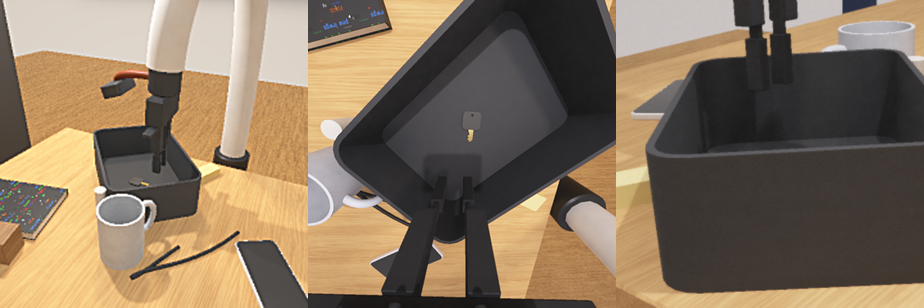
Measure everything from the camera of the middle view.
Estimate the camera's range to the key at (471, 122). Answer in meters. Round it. Somewhere near 0.20 meters.
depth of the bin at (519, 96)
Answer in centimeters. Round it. Looks like 19 centimeters.
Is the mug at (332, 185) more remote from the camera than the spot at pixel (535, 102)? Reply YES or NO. NO
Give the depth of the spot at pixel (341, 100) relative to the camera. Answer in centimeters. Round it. Estimated at 19 centimeters.
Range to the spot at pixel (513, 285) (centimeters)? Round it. It's roughly 35 centimeters from the lens.
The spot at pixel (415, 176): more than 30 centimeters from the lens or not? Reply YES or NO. NO
